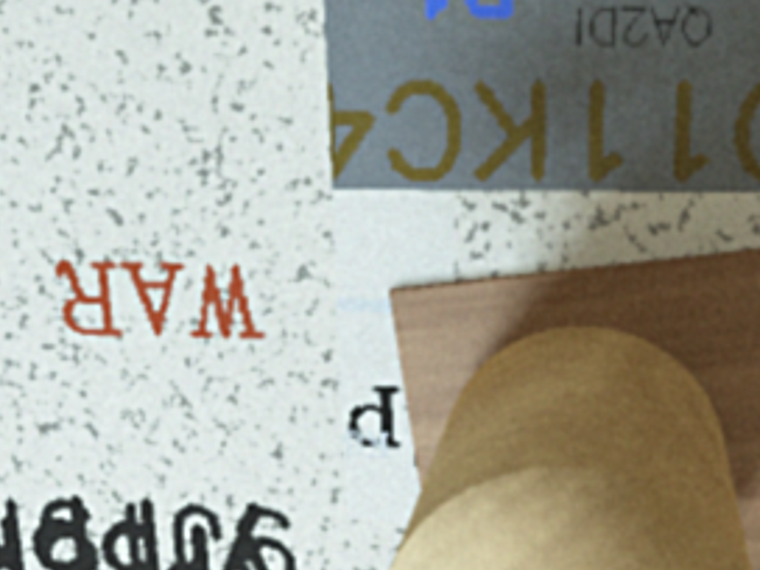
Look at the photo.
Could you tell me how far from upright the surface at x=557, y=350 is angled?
0 degrees
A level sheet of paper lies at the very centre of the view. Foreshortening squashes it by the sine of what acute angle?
72 degrees
